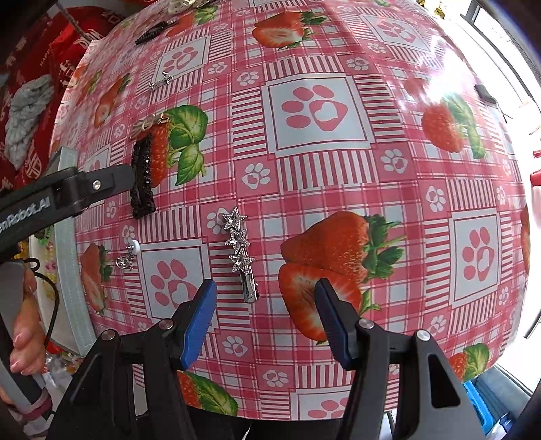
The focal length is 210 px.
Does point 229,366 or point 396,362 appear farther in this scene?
point 229,366

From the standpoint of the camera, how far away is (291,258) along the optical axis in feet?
0.43

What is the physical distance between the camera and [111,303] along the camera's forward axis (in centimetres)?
17.3

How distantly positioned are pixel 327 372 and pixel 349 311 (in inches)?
3.06

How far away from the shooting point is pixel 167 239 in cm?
15.4

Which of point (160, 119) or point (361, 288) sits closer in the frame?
point (361, 288)

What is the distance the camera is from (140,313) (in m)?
0.16

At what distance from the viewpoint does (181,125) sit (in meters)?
0.15

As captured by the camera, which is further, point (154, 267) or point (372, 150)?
point (154, 267)

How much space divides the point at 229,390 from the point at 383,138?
0.762 ft

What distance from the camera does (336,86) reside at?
0.13m

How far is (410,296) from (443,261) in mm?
36

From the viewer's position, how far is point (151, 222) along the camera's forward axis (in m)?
0.16

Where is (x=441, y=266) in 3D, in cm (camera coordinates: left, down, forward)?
(-12.4, 2.5, 10.6)

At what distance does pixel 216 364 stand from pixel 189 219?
0.12m

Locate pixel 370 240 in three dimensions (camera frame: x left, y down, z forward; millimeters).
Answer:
(-67, 5, 120)

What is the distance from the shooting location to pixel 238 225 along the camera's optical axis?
0.14 metres

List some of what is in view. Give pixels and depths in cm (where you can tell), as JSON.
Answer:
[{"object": "pearl pin", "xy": [136, 247], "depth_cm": 15.4}, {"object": "black clip", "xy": [142, 179], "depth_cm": 15.3}, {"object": "star clip", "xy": [241, 252], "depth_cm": 13.2}, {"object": "tray wall", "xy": [72, 270]}]
